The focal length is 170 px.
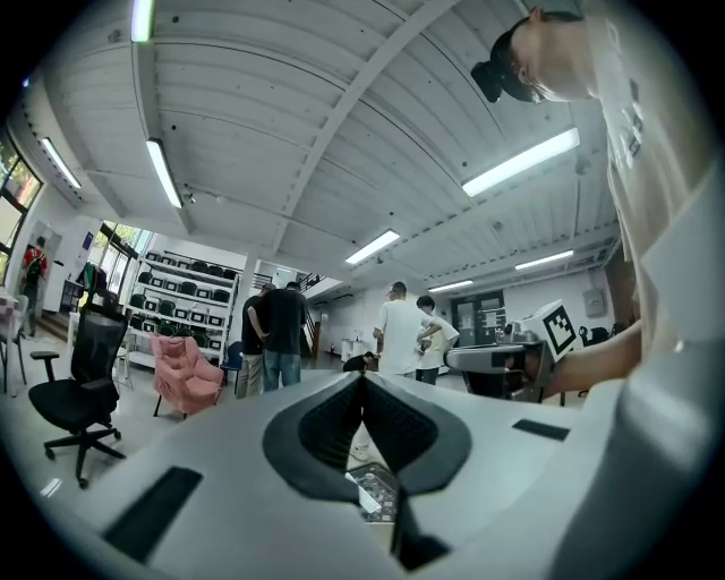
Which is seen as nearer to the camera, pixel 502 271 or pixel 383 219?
pixel 383 219

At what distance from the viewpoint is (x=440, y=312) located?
509.2 cm

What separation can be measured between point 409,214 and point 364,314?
335.8 cm

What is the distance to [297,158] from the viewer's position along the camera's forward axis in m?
1.528

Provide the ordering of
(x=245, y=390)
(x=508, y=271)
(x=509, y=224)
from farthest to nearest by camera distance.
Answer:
(x=508, y=271) → (x=509, y=224) → (x=245, y=390)

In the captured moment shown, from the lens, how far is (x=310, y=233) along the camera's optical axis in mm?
2949

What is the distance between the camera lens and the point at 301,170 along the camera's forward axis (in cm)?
155.8

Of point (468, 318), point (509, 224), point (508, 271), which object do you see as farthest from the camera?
point (468, 318)

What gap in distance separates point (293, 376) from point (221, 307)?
7.041ft

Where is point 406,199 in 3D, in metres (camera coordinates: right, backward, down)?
(0.592, -2.088, -1.195)

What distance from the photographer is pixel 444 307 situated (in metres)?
5.245

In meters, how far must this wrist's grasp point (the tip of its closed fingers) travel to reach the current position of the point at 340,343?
5.478

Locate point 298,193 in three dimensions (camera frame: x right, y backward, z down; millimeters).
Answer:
(-765, -1849, -1172)

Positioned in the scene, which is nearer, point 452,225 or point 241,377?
point 241,377

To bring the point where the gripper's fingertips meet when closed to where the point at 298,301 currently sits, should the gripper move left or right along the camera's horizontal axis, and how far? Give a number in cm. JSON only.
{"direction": "left", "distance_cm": 64.9}

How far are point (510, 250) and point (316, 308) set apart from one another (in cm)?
554.5

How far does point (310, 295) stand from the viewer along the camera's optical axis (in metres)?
4.964

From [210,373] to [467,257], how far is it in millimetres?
4756

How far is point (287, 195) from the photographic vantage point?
6.787 feet

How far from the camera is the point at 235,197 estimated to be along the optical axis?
2.000 meters

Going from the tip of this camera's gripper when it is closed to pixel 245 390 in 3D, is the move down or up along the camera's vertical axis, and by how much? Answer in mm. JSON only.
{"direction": "down", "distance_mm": 1184}

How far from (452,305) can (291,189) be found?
18.284 ft

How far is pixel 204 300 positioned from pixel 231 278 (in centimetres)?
62.8

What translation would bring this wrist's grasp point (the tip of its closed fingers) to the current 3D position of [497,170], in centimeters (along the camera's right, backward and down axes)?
(118.3, -96.7, -109.7)

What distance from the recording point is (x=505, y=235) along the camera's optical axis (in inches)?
96.27

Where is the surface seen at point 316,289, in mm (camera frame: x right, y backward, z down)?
(-1310, -4891, -2)

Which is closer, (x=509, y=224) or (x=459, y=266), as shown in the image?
(x=509, y=224)
